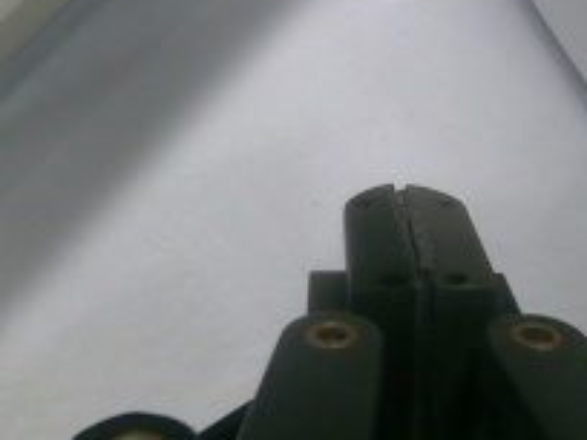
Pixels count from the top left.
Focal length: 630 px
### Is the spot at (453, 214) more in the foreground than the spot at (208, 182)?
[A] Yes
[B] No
[A] Yes

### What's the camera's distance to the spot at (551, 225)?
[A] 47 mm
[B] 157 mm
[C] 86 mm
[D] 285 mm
[B] 157 mm

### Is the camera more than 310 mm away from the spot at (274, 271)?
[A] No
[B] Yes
[A] No

